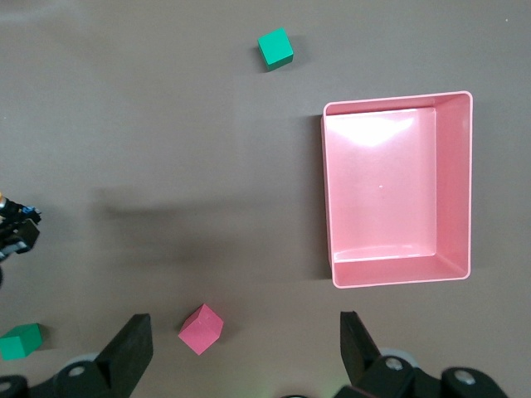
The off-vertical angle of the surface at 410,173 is 90°.
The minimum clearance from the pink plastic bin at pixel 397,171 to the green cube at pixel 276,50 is 104 millimeters.
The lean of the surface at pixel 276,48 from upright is 89°.
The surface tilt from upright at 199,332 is 89°.
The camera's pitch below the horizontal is 81°.
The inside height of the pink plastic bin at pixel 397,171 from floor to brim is 90 millimeters.
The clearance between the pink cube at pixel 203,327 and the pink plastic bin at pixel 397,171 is 246 millimeters.
